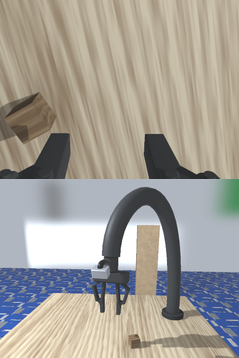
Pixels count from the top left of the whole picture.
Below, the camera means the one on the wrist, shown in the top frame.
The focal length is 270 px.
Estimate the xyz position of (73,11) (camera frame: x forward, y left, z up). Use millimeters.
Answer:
(235, 39, 68)

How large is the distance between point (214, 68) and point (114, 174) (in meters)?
0.14

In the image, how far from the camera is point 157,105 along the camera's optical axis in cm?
26.5

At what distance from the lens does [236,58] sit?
10.01 inches

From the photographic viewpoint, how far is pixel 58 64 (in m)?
0.25

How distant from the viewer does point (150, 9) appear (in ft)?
0.78

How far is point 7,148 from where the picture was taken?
27.3cm

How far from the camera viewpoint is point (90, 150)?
0.28 m

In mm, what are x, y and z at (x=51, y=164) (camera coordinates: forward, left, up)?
(116, 29, -32)

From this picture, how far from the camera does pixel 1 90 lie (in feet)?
0.83

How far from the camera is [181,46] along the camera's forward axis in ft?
0.82
